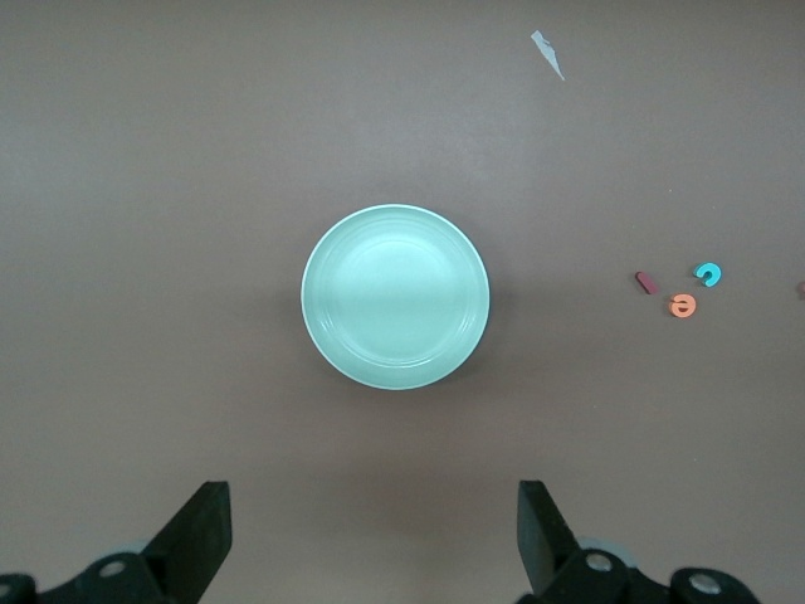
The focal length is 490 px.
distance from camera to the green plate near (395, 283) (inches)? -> Around 20.7 in
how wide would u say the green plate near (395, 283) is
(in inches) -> Around 7.7 in
